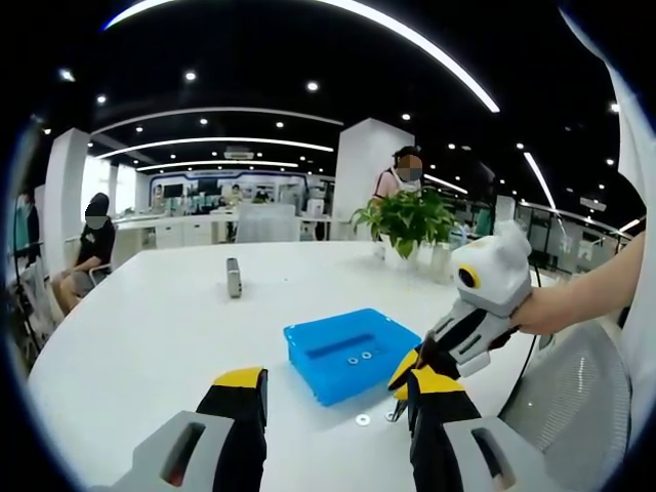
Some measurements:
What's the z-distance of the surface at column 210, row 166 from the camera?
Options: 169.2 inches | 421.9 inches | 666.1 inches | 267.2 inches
169.2 inches

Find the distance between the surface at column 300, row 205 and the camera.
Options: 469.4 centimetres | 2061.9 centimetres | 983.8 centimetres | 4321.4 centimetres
469.4 centimetres

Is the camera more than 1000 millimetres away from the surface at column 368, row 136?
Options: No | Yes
Yes

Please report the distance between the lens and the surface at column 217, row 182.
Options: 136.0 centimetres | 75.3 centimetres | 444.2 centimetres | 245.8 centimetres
444.2 centimetres

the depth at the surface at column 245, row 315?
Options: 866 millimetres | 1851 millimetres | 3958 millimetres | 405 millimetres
405 millimetres

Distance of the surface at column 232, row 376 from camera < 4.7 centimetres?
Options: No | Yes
No

